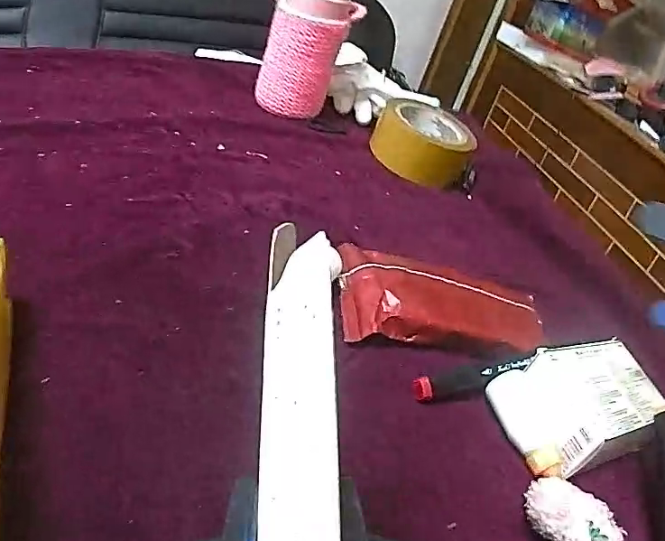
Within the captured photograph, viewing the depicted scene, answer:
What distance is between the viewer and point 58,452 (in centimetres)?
21.0

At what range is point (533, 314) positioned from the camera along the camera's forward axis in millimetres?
397

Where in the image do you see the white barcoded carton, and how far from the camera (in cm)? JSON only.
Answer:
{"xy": [298, 467], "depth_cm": 9.8}

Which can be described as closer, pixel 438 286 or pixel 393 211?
pixel 438 286

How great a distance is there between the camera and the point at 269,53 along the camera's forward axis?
0.57 metres

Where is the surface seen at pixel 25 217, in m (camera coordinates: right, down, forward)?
(-0.202, -0.041, 0.329)

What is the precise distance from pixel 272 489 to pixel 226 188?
1.179 ft

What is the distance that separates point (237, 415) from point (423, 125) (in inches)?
17.54

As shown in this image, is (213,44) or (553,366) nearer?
(553,366)

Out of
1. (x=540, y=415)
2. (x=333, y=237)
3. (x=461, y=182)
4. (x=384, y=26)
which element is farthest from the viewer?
(x=384, y=26)

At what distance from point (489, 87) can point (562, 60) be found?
0.852ft

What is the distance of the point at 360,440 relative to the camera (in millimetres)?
274

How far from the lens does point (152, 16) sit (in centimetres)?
131.2

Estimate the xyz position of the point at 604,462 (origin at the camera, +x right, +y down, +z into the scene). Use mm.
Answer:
(177, 116, 310)

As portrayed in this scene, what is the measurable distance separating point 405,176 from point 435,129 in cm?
9.0

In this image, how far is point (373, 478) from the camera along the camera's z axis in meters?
0.26

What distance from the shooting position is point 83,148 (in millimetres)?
420

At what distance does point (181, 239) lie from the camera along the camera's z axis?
1.182ft
